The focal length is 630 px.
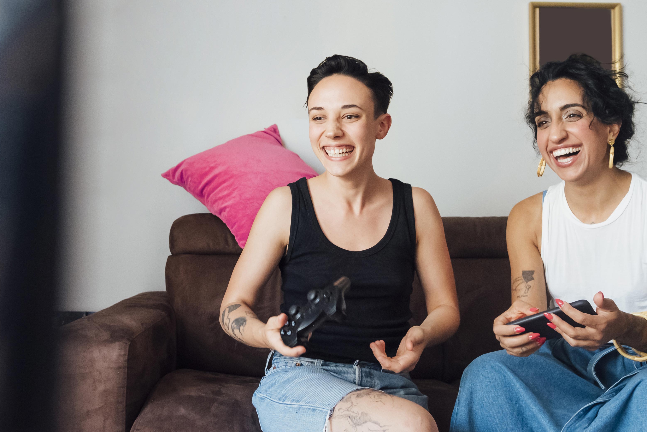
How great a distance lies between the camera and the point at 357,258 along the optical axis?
4.59 feet

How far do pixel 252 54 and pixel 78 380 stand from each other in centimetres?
133

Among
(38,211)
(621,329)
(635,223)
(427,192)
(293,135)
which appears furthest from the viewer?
(293,135)

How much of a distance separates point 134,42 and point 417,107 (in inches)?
41.3

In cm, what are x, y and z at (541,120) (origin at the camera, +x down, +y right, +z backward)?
(-22, 51, -150)

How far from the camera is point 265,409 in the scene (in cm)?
123

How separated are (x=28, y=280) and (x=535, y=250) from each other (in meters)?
1.48

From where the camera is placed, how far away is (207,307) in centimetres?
185

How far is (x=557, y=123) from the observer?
1462 millimetres

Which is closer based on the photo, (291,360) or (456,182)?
(291,360)

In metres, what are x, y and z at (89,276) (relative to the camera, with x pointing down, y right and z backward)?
(0.16, -0.62, -1.62)

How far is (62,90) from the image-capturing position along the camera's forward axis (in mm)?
218

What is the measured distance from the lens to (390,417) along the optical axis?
1.04 metres

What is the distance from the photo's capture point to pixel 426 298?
5.16ft

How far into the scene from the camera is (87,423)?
1.29 metres

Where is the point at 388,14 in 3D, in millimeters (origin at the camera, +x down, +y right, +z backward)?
(-716, 227, -2249)

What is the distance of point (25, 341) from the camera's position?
0.66ft

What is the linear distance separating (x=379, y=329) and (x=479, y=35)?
1323mm

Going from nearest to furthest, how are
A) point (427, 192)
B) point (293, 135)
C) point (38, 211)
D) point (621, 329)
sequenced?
point (38, 211) → point (621, 329) → point (427, 192) → point (293, 135)

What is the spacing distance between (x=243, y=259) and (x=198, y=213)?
28.2 inches

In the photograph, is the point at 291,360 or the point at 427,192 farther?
the point at 427,192

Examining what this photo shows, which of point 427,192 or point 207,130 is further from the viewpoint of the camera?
point 207,130

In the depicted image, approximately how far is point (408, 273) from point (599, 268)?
0.44 m
